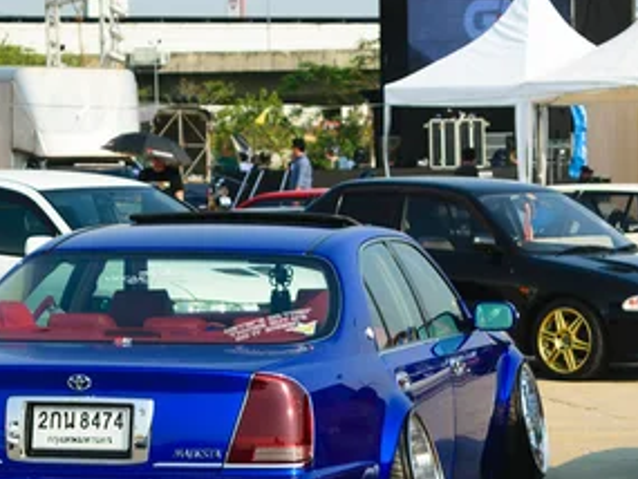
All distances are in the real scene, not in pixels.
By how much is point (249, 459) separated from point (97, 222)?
8902 millimetres

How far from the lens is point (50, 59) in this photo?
68.7m

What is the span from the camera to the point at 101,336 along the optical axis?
7612 millimetres

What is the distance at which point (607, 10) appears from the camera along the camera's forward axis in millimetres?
52911

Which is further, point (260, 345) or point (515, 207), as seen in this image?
point (515, 207)

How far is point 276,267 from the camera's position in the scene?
8002 mm

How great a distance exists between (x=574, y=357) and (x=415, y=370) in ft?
26.0

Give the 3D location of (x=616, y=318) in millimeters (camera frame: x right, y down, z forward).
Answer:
(2165, 578, 15629)

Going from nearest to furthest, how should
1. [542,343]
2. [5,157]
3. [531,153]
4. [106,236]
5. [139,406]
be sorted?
1. [139,406]
2. [106,236]
3. [542,343]
4. [531,153]
5. [5,157]

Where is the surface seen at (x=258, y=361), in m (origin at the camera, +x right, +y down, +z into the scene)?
(-0.20, 0.40, 7.14)

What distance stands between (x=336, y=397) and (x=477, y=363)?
85.7 inches

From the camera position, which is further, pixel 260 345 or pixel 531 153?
pixel 531 153

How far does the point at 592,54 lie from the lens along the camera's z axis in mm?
28187

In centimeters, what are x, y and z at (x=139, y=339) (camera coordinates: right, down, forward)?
(-62, 35, 754)

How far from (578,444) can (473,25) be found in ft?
131

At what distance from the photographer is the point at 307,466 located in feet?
22.8

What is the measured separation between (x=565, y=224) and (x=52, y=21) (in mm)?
60747

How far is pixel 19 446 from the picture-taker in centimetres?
705

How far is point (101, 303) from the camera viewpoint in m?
7.86

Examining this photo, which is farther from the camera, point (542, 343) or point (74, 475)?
point (542, 343)

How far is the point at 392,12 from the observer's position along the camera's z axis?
5220 centimetres

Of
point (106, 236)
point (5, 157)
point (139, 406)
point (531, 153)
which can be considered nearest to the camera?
point (139, 406)

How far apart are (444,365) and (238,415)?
191 cm
